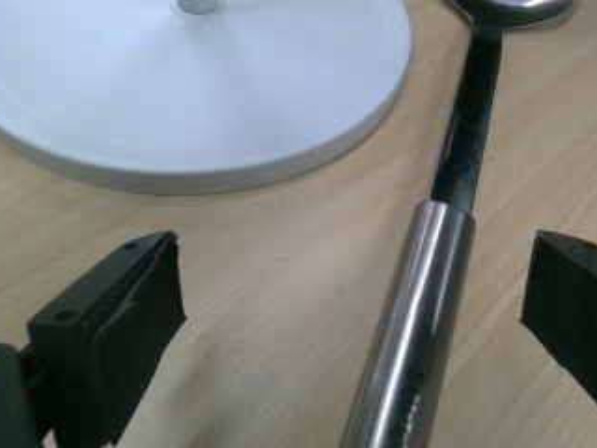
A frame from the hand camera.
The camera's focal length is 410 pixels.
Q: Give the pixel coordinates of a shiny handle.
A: (418, 308)
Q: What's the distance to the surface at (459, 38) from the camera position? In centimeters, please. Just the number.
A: 21.7
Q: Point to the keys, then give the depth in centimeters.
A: not found
